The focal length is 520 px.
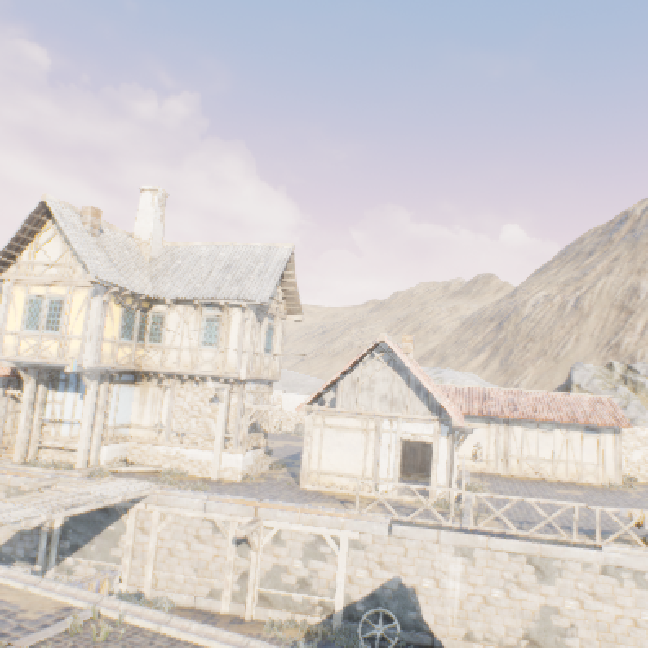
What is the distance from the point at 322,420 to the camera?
20.4 metres

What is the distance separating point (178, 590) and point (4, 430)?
35.6 feet

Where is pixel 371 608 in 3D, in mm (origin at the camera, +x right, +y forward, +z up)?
(1466, 15675, -8502)

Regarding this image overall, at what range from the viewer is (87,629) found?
28.2 ft

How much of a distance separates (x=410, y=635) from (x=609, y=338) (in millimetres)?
55963

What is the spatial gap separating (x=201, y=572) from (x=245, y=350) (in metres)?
8.05

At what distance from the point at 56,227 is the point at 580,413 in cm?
2553

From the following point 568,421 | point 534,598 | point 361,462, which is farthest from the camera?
point 568,421

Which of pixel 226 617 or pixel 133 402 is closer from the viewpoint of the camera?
pixel 226 617

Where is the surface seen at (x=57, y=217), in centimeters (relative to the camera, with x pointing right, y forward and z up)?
(-941, 1940, 378)

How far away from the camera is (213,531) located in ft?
56.7

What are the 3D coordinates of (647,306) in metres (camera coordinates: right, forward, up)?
(40.03, 61.55, 2.17)

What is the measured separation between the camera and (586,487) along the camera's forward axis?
24666mm

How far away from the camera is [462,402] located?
28.3 metres

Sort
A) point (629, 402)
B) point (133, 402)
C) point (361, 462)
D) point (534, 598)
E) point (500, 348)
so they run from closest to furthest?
1. point (534, 598)
2. point (361, 462)
3. point (133, 402)
4. point (629, 402)
5. point (500, 348)

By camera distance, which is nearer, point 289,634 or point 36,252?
point 289,634

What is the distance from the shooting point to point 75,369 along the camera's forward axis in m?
18.9

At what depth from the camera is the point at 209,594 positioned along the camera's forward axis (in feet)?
55.9

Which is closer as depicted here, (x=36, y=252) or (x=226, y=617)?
(x=226, y=617)

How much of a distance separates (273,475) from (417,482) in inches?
249

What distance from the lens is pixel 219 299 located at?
21352 millimetres

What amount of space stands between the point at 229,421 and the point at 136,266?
7.63 metres

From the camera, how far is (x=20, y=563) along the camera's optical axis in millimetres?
18966
